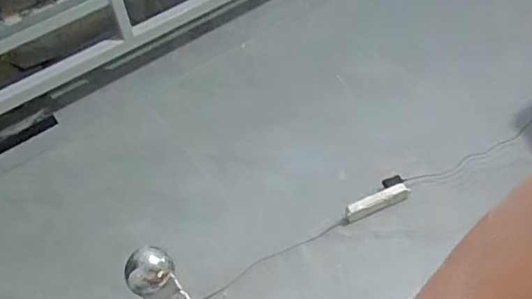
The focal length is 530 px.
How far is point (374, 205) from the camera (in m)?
1.474
